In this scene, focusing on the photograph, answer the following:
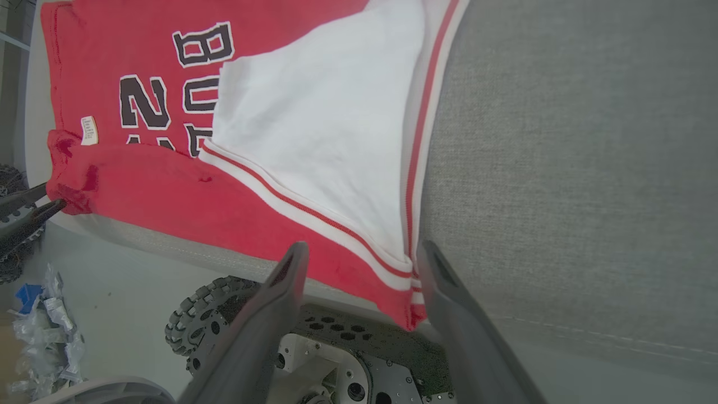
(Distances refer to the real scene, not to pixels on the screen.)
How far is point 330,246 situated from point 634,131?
140mm

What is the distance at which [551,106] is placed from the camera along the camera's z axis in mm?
108

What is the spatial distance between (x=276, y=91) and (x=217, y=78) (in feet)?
0.203

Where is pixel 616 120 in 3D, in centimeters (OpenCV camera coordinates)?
(9.6, -3.9, 10.0)

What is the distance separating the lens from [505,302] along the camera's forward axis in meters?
0.129

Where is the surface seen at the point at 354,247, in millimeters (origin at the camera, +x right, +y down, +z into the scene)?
(-3, 12, 151)

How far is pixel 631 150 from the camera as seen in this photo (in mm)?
98

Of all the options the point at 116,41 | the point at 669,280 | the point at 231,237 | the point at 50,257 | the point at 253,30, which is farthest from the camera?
the point at 50,257

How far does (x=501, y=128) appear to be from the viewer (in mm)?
117

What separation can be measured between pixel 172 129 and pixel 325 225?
0.155 meters

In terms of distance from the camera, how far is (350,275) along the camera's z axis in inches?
6.24

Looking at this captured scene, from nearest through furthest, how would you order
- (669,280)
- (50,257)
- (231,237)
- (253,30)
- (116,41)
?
1. (669,280)
2. (253,30)
3. (231,237)
4. (116,41)
5. (50,257)

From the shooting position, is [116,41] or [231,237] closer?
[231,237]

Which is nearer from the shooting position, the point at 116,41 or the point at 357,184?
the point at 357,184

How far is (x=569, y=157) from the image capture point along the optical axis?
107 mm

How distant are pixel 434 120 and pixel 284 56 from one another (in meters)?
0.091

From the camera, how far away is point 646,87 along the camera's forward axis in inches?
3.74

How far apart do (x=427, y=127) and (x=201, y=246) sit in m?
0.197

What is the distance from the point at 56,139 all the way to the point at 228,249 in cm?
25.8

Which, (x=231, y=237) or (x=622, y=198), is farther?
(x=231, y=237)

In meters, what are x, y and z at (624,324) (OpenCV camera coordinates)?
(0.110, 0.042, 0.111)

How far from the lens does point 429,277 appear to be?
8.8 centimetres

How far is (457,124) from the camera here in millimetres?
124
